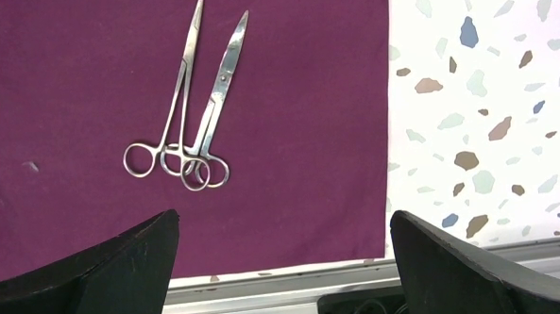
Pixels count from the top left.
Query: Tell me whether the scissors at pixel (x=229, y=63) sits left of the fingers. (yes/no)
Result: Yes
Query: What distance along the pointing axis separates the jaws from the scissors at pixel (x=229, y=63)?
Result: 5.7 in
